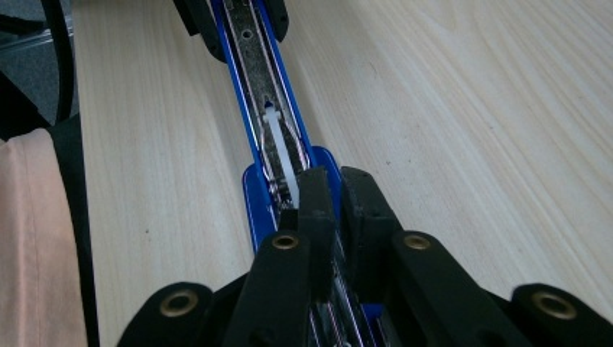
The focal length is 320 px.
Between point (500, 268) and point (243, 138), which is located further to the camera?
point (243, 138)

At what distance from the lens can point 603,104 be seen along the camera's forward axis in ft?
0.57

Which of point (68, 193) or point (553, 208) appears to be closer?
point (553, 208)

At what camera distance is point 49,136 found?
0.23 m

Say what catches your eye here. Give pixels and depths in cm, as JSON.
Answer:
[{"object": "white plastic pusher", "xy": [281, 155], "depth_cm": 13.7}]

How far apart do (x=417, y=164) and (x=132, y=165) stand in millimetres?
157

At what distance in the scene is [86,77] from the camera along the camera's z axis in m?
0.20

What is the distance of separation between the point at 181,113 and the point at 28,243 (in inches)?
4.15

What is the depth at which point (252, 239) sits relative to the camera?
0.504 feet

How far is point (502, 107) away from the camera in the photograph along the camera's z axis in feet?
0.58

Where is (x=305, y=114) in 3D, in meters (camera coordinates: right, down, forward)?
(0.000, -0.034, 0.181)

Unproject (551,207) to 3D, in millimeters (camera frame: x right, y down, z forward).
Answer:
(121, 17, 154)

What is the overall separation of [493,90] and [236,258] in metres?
0.17

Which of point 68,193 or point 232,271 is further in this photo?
point 68,193

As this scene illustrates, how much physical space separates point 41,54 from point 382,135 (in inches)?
48.05

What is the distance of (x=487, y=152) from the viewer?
0.546 feet

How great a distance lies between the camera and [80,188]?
189 millimetres

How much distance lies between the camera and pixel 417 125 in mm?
175
